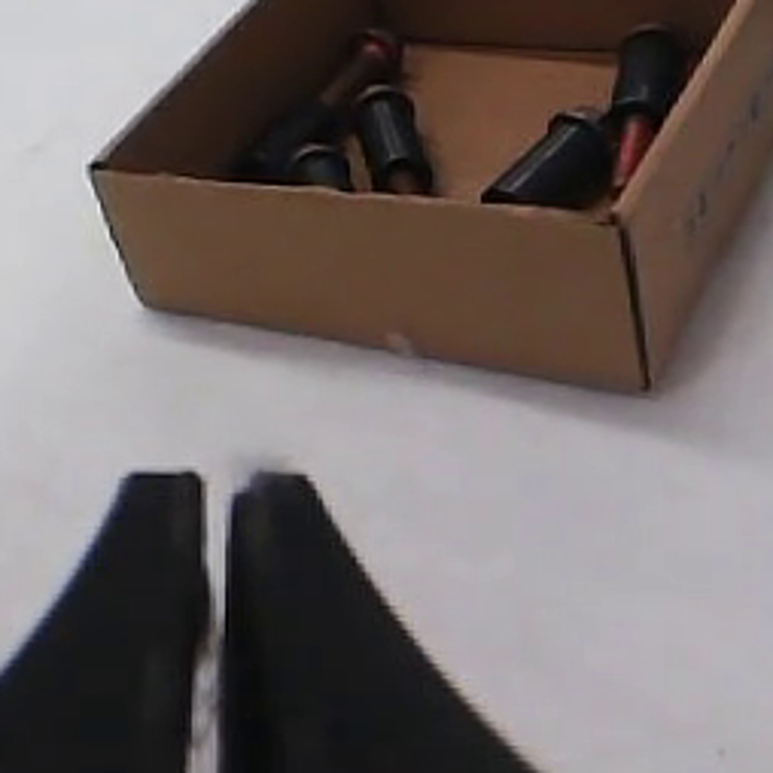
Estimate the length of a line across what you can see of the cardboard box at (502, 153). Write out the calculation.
Physical size ≈ 18.0 cm
Opposite edges: (98, 161), (771, 148)
Size in pixels = sqrt((771 - 98)^2 + (161 - 148)^2) = 673 px
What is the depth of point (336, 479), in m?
0.35
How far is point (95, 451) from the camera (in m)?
0.38
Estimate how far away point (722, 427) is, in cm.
33.4
